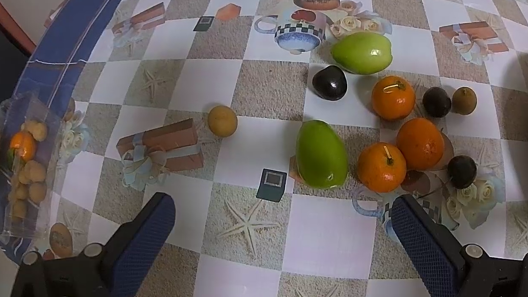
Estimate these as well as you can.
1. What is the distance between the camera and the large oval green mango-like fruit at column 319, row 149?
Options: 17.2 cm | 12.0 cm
17.2 cm
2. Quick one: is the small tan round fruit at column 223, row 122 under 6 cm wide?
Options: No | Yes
Yes
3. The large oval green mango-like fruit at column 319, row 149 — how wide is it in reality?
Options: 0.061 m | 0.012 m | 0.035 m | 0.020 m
0.035 m
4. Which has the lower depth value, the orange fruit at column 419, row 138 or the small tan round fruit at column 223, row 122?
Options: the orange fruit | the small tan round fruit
the orange fruit
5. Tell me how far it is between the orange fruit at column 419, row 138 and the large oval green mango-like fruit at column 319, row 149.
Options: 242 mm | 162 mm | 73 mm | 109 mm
73 mm
